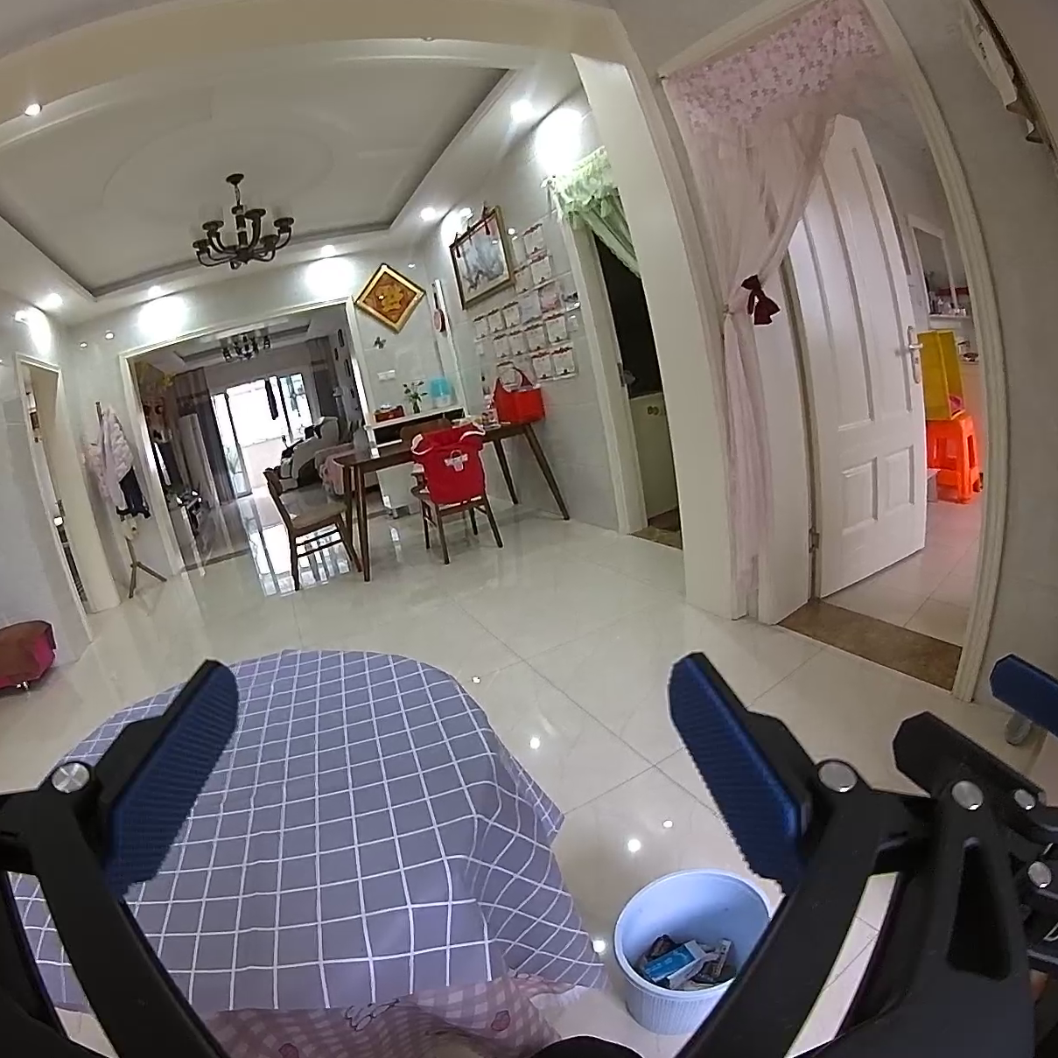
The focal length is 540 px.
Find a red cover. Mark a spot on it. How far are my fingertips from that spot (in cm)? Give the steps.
Where the fingertips would meet: at (451, 652), depth ≈ 13.1 cm
Red cover: at (448, 453), depth ≈ 300.1 cm
Ahead = object depth − fingertip depth = 300.1 − 13.1 = 287.0 cm
Right of the fingertips ≈ -2.2 cm
Down from the fingertips ≈ -36.2 cm
Total distance = √(ahead² + right² + down²) = √(287.0² + (-2.2)² + (-36.2)²) = 289.3 cm
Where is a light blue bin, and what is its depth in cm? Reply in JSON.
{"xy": [706, 907], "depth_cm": 62.1}
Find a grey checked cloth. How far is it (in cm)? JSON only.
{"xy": [360, 852], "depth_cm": 33.6}
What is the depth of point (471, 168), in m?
2.999
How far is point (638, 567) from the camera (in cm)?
244.7
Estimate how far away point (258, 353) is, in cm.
474.9
